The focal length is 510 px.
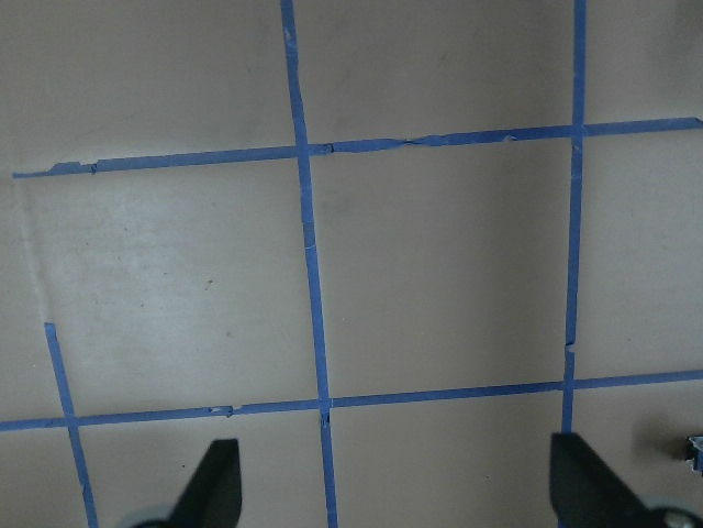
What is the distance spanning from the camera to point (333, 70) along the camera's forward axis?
42.5 cm

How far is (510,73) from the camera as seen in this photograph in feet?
1.404

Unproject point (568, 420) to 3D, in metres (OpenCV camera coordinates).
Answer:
(0.214, 0.156, 0.508)

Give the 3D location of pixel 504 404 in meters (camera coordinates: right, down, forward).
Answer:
(0.148, 0.138, 0.502)

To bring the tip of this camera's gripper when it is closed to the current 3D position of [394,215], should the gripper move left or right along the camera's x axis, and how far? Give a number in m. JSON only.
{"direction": "right", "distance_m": 0.025}

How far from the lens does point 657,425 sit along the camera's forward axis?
51.2 centimetres

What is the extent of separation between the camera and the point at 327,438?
507mm

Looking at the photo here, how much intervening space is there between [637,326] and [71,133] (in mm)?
539

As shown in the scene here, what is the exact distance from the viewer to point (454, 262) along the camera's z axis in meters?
0.466

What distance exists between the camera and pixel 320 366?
48.8 centimetres

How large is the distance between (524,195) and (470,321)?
0.412 feet

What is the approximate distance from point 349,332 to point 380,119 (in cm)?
19.5

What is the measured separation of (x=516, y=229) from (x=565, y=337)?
0.386 ft

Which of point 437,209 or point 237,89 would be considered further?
point 437,209

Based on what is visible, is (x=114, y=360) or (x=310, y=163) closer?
(x=310, y=163)

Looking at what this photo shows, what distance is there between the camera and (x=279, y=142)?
1.436ft

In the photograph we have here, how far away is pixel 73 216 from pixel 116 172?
5.7 cm

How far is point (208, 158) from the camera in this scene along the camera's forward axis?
440 mm

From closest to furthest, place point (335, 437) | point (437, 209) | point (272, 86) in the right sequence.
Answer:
point (272, 86) → point (437, 209) → point (335, 437)

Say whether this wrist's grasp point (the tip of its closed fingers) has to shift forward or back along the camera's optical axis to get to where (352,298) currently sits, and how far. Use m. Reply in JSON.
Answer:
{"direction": "forward", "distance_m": 0.313}

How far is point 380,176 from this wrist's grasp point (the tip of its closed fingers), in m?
0.316

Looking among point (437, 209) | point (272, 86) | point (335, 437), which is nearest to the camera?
point (272, 86)

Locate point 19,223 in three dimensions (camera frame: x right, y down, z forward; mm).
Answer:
(-295, -35, 449)

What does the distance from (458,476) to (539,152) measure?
0.328 metres

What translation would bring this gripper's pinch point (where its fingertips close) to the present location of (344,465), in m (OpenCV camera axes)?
(-0.021, 0.145, 0.355)

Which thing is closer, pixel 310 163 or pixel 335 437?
pixel 310 163

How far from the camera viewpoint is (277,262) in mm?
463
